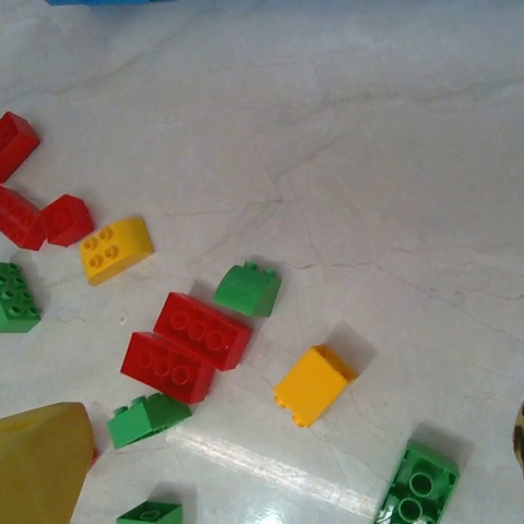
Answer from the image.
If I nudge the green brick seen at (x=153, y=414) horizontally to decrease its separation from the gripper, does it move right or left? Right
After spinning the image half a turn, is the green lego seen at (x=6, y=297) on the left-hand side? No
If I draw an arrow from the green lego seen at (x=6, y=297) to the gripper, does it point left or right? Right
